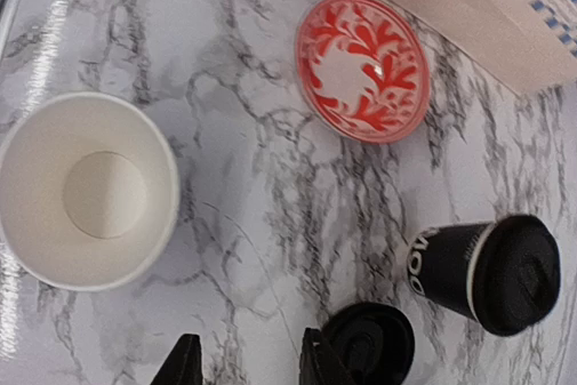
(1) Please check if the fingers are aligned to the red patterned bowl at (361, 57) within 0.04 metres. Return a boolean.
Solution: false
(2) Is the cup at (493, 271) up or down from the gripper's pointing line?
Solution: To aim directly at the cup at (493, 271), the end effector must shift, in its own frame, down.
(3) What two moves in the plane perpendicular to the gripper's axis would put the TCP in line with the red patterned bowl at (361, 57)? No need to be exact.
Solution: Move the gripper 0.09 metres to the right and 0.02 metres up.
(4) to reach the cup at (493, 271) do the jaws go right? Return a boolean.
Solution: true
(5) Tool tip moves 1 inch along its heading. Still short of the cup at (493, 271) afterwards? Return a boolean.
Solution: true
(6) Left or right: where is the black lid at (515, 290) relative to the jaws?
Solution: That's right.
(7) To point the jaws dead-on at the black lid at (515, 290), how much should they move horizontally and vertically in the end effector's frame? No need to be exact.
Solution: The in-plane displacement from the gripper axis to the black lid at (515, 290) amounts to 0.18 metres to the right and 0.08 metres down.
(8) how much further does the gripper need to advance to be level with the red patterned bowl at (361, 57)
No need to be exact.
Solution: About 0.25 metres, forward only.
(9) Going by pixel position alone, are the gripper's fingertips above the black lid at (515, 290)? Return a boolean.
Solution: False.
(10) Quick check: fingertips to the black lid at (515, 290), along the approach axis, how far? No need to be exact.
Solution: 0.08 metres along the approach axis.
